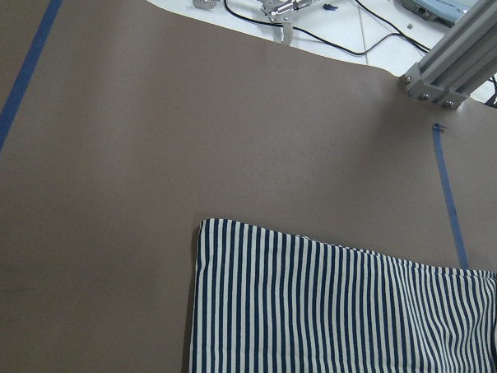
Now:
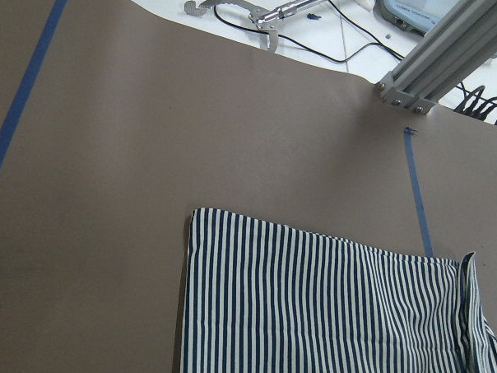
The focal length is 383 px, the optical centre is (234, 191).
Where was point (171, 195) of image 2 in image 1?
[177, 205]
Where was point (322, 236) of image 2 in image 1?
[345, 249]
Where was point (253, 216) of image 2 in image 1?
[267, 227]
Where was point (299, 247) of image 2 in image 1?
[320, 261]
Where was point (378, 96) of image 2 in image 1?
[404, 90]
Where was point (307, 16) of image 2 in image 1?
[323, 6]
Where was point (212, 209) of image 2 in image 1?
[223, 220]
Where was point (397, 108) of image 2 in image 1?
[425, 103]
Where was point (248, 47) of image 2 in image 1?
[260, 40]
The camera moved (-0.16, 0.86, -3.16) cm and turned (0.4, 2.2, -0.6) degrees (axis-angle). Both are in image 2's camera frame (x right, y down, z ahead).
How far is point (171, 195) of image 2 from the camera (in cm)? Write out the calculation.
Same point in image 1: (177, 205)
Lens distortion: small
With the camera's turn undone = (177, 205) rotated by (-0.4, -2.2, 0.6) degrees = (162, 207)
Shift in y = 207 - 195 = 12 px
Pixels from centre = 207 - 191 = 16 px
Depth = (focal length · move down - pixels from centre · move ahead) / shift = (383 · 0.86 - 16 · (-3.16)) / 12 = (329.38 - (-50.56)) / 12 = 379.94 / 12 = 31.7 cm
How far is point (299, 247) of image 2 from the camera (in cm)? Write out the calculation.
Same point in image 1: (320, 261)
Lens distortion: small
With the camera's turn undone = (320, 261) rotated by (-0.4, -2.2, 0.6) degrees = (304, 264)
Shift in y = 264 - 247 = 17 px
Pixels from centre = 264 - 191 = 73 px
Depth = (focal length · move down - pixels from centre · move ahead) / shift = (383 · 0.86 - 73 · (-3.16)) / 17 = (329.38 - (-230.68)) / 17 = 560.06 / 17 = 32.9 cm
